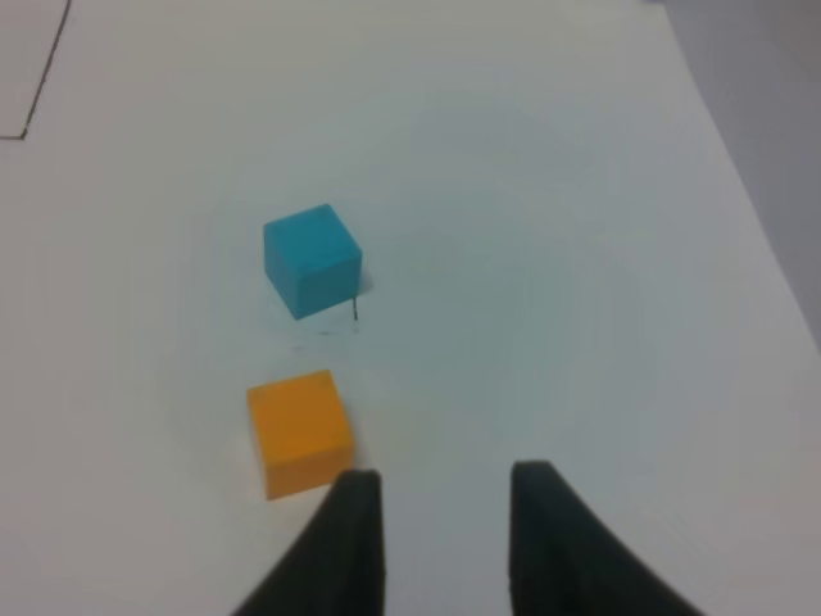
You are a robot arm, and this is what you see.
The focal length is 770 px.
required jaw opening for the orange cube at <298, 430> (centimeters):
4.2
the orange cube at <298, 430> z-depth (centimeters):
35.2
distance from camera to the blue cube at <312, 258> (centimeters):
41.1
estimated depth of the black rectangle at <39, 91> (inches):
20.9
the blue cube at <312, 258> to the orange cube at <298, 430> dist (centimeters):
10.1
